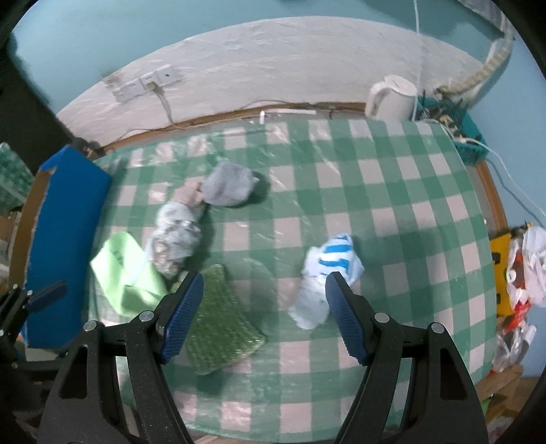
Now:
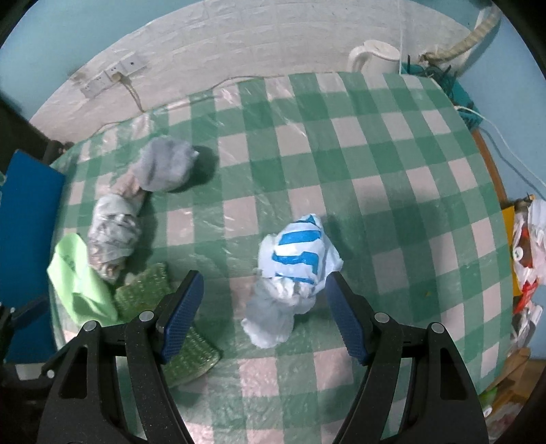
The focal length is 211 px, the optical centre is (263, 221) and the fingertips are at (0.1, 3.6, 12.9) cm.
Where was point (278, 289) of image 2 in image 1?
[322, 285]
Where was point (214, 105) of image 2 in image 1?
[266, 138]
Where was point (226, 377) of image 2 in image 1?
[268, 358]
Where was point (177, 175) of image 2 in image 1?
[242, 195]
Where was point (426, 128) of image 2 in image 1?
[431, 169]
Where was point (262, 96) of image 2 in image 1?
[306, 136]
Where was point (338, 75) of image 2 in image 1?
[365, 122]
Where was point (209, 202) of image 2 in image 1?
[262, 218]
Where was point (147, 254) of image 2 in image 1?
[205, 256]
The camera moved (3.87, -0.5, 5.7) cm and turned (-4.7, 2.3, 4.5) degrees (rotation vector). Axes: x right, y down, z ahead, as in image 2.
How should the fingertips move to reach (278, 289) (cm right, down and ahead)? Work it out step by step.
Same point in image 1: (322, 285)
Lens distortion: too large to triangulate
Estimated depth ≈ 12.4 cm
Right of the camera ≈ 0.9 cm
Down from the camera ≈ 4.2 cm
Offset = (right, down, depth) − fingertips = (0.9, 4.2, 12.4) − (0.1, 3.6, 12.9) = (0.8, 0.6, -0.5) cm
Between the fingers? yes
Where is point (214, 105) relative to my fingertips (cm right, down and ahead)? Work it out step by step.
Same point in image 1: (266, 138)
Lens distortion: too large to triangulate
Estimated depth ≈ 20.7 cm
Right of the camera ≈ -5.6 cm
Down from the camera ≈ -13.0 cm
Offset = (right, down, depth) − fingertips = (-5.6, -13.0, 20.7) − (0.1, 3.6, 12.9) = (-5.7, -16.6, 7.8) cm
Between the fingers? no
